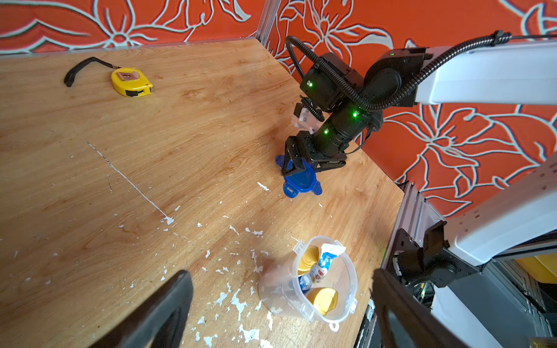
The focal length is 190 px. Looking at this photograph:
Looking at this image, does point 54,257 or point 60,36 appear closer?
point 54,257

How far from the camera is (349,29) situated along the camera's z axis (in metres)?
0.588

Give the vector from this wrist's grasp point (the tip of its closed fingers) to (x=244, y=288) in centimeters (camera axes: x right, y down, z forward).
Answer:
(-5.6, 12.1, 20.3)

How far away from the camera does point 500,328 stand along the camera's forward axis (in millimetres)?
493

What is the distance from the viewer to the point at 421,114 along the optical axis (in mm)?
574

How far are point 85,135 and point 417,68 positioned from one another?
0.484 m

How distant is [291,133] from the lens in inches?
20.78

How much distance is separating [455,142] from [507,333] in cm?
47.3

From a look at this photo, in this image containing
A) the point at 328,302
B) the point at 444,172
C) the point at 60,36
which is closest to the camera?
the point at 328,302

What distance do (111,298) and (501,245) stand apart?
537 mm

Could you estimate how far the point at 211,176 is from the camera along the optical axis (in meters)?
0.366

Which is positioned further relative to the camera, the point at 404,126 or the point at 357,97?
the point at 404,126

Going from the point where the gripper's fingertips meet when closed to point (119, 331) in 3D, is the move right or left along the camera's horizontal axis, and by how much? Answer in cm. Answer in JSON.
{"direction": "left", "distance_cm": 5.1}

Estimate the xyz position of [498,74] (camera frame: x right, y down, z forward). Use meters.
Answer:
(0.233, -0.095, 0.209)

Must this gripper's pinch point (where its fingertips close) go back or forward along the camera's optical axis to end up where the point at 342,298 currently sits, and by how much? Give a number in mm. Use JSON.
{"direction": "forward", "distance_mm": 127}

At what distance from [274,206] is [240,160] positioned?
11.4 centimetres

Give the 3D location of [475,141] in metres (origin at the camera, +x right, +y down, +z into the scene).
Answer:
(0.523, -0.068, 0.525)

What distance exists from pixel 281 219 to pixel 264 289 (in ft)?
0.409

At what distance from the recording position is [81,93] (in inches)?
13.32

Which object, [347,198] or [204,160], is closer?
[204,160]

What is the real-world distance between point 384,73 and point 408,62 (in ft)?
0.091

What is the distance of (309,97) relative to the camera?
318 mm

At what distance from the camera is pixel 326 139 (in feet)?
1.131

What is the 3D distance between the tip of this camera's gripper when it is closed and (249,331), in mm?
247

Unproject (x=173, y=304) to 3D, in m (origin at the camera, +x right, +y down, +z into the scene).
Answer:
(-0.045, 0.053, 0.081)

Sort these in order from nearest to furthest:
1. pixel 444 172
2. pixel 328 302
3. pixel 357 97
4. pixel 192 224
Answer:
pixel 328 302
pixel 357 97
pixel 192 224
pixel 444 172

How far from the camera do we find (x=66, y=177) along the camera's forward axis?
27.2 cm
